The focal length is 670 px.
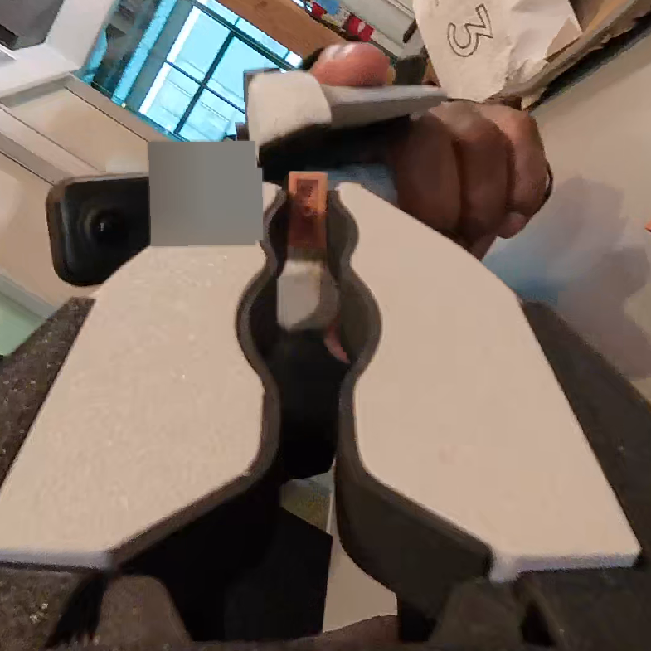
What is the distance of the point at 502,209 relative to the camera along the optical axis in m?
0.248

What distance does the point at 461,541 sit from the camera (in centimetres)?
6.9

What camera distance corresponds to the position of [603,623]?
63 mm

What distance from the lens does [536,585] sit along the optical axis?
66 millimetres

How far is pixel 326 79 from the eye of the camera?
0.733ft

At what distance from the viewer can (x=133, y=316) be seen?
92mm

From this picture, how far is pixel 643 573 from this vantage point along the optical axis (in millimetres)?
67

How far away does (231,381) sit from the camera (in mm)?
83

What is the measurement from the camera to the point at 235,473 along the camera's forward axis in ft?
0.240
